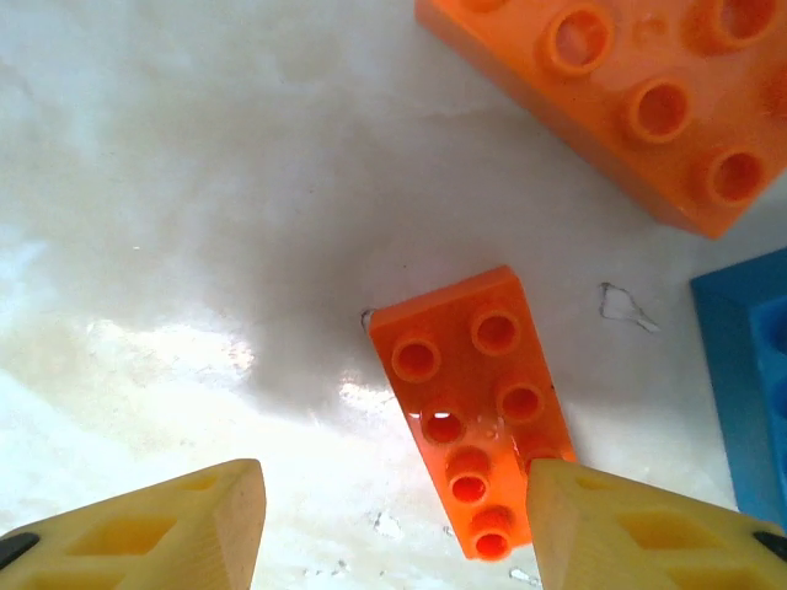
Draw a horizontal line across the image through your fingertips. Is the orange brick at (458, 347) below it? No.
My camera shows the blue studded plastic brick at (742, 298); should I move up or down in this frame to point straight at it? Head up to aim at the blue studded plastic brick at (742, 298).
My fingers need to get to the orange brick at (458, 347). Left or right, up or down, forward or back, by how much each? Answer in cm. It needs 1.2 cm to the right, 2.3 cm up and 1.2 cm forward.
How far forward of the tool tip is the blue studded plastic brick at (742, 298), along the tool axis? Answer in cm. The blue studded plastic brick at (742, 298) is 1.0 cm ahead.
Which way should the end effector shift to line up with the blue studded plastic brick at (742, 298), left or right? Right, judging by the image.
